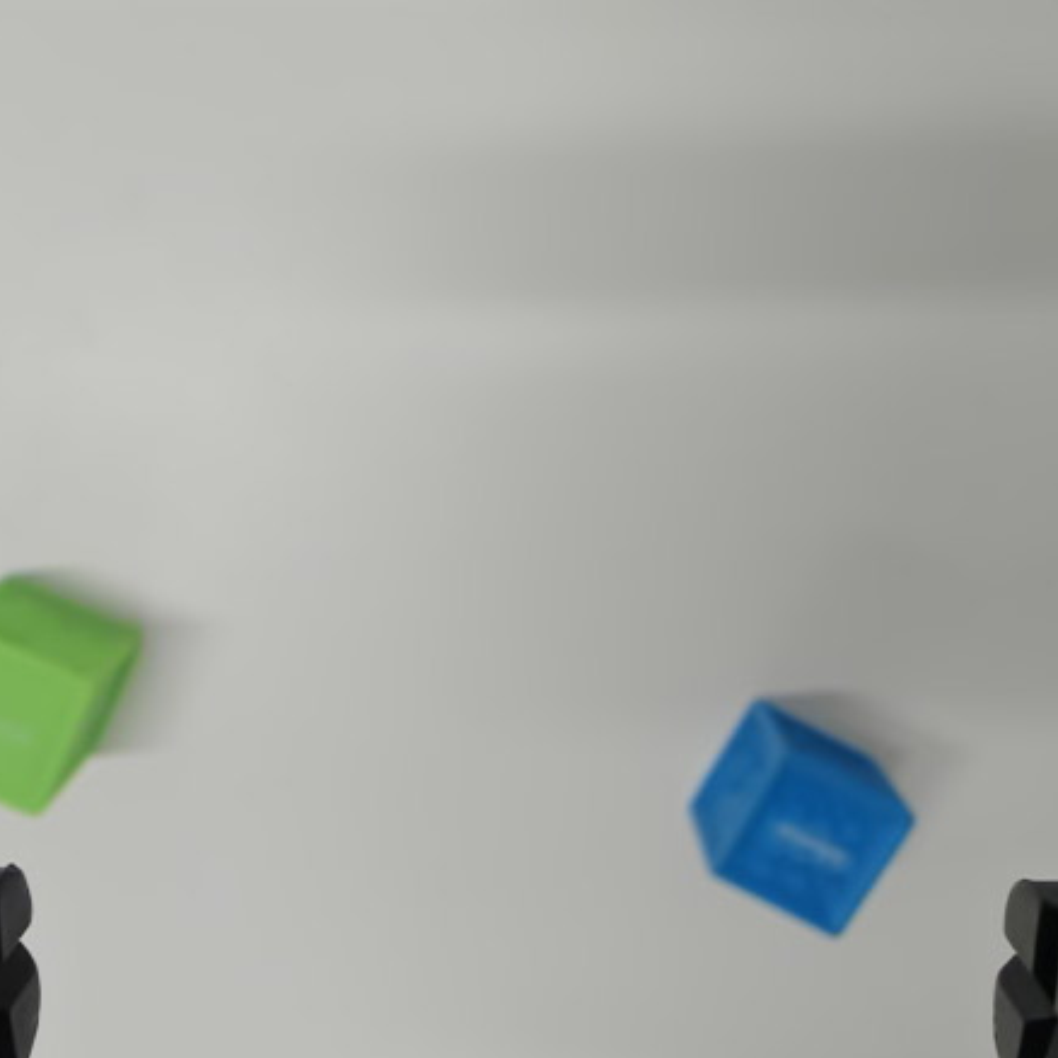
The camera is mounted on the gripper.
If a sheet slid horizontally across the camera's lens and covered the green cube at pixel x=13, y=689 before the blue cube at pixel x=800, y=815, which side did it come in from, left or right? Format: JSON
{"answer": "left"}
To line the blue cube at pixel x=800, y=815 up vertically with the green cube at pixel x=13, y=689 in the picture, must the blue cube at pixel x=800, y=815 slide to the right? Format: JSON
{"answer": "no"}
